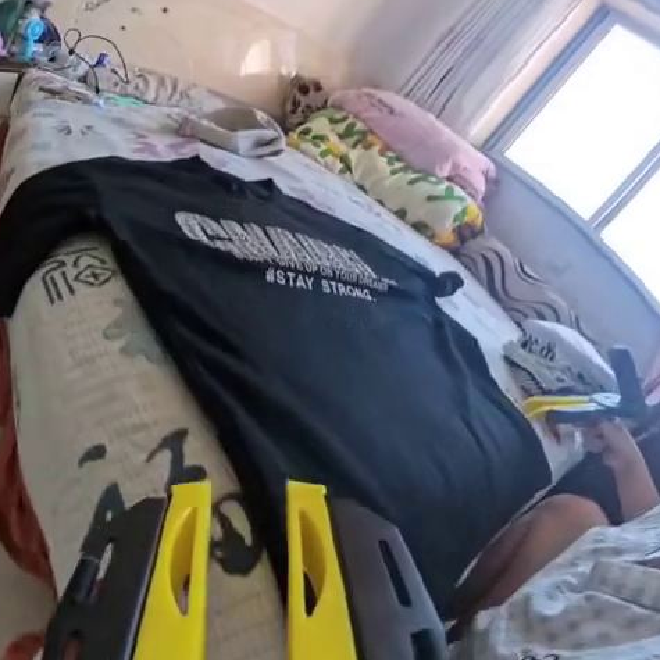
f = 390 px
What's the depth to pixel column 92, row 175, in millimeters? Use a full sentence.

The camera is separated from pixel column 92, row 175 by 482 millimeters.

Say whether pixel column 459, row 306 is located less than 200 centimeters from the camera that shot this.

Yep

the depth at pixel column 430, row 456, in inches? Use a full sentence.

Relative to the camera, pixel column 430, row 456 sits at a depth of 14.5 inches.

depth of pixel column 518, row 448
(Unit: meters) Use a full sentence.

From the lens, pixel column 518, row 448 is about 0.587 meters away.

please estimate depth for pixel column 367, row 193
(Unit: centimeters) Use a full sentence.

Pixel column 367, row 193 lies at roughly 192.8 centimeters from the camera.

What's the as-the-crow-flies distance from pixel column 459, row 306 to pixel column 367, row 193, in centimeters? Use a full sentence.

Pixel column 459, row 306 and pixel column 367, row 193 sit about 103.3 centimeters from each other.

